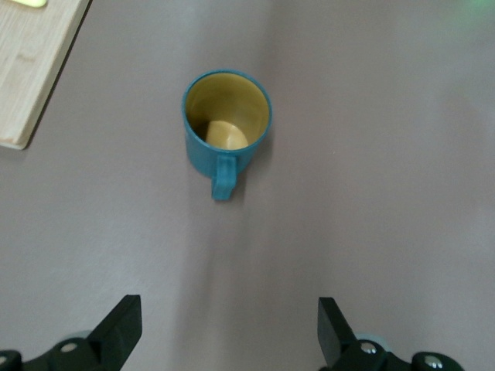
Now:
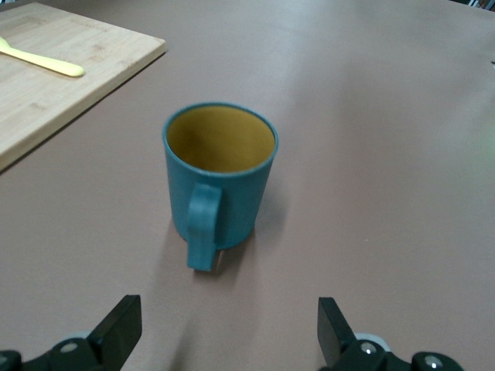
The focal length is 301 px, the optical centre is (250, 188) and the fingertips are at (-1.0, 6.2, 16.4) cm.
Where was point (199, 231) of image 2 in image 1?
[224, 187]
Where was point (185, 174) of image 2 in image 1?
[208, 150]
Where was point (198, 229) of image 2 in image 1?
[223, 187]
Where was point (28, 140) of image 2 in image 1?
[39, 101]
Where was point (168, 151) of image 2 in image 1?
[189, 132]
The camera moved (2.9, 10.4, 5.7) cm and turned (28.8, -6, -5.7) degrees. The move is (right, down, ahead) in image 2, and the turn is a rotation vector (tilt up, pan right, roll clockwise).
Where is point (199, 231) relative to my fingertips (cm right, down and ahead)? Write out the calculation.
In image 1: (224, 187)
Lens distortion: small
Corrected for the turn = (224, 187) rotated by (-28.8, 6, 5.7) degrees = (247, 350)
Disparity in y = 350 - 231 = 119 px
Pixels from centre = 350 - 188 = 162 px
Depth = (focal length * move down - pixels from centre * move ahead) / disparity = (301 * 10.4 - 162 * 5.7) / 119 = (3130.4 - 923.4) / 119 = 2207 / 119 = 18.5 cm
Right of the camera = (x - centre x) * depth / focal length = (199 - 250) * 18.5 / 301 = -3.1 cm
Down from the camera = (y - centre y) * depth / focal length = (231 - 188) * 18.5 / 301 = 2.6 cm
From the fingertips = (right, down, depth) - fingertips = (-3.1, 2.6, 18.5) - (-1.0, 6.2, 16.4) = (-2.1, -3.6, 2.1) cm
If I closed now, would that point be between the fingertips? no
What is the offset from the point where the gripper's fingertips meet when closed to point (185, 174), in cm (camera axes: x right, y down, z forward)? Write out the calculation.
In image 1: (208, 150)
Lens distortion: small
Corrected for the turn = (208, 150) rotated by (-28.8, 6, 5.7) degrees = (235, 304)
Disparity in y = 304 - 174 = 130 px
Pixels from centre = 304 - 188 = 116 px
Depth = (focal length * move down - pixels from centre * move ahead) / disparity = (301 * 10.4 - 116 * 5.7) / 130 = (3130.4 - 661.2) / 130 = 2469.2 / 130 = 19.0 cm
Right of the camera = (x - centre x) * depth / focal length = (185 - 250) * 19.0 / 301 = -4.1 cm
Down from the camera = (y - centre y) * depth / focal length = (174 - 188) * 19.0 / 301 = -0.9 cm
From the fingertips = (right, down, depth) - fingertips = (-4.1, -0.9, 19.0) - (-1.0, 6.2, 16.4) = (-3.1, -7.1, 2.6) cm
If I closed now, would that point be between the fingertips? no
